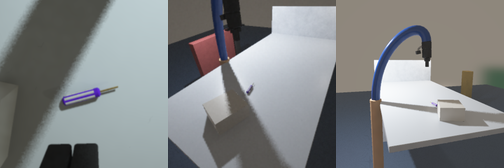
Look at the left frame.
[request] depth from camera for the screwdriver seen at (83,96)
Options: 74 centimeters | 38 centimeters
[reply] 38 centimeters
[request] What is the true 3D distance from the screwdriver seen at (83,96) to the surface at (76,115)?
Options: 5 centimeters | 9 centimeters
[reply] 5 centimeters
[request] In this picture, how far from the camera is the surface at (130,10)?
Options: 23 centimeters | 10 centimeters | 15 centimeters | 35 centimeters
[reply] 35 centimeters
[request] What distance is the surface at (93,134) from the camera at?
Options: 73 centimeters | 42 centimeters
[reply] 42 centimeters
[request] In three-dimensional space, how far apart are the surface at (130,10) and the surface at (119,60)?
Options: 4 centimeters | 8 centimeters
[reply] 8 centimeters
[request] Need depth of the surface at (119,60) from the camera.
Options: 19 centimeters | 38 centimeters
[reply] 38 centimeters
